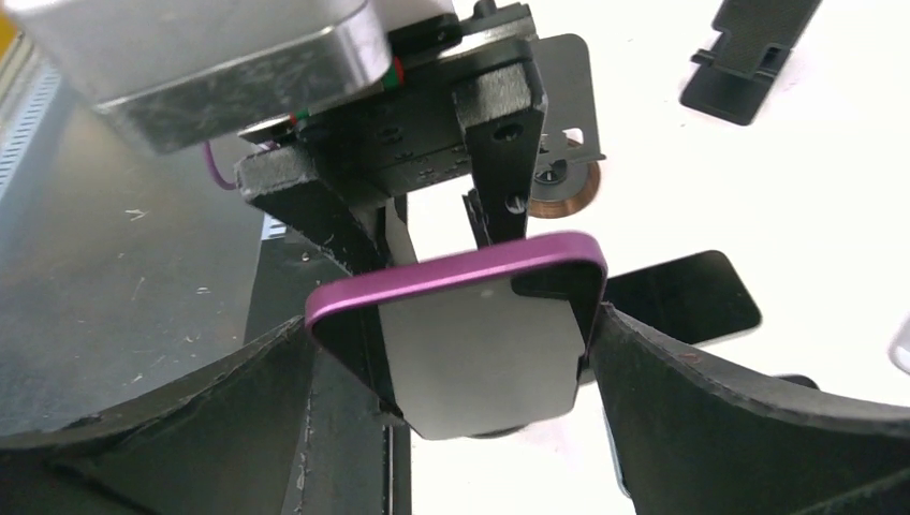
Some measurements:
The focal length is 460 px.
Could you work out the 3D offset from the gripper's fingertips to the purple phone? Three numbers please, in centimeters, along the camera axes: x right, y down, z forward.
(0.1, 0.0, -2.9)
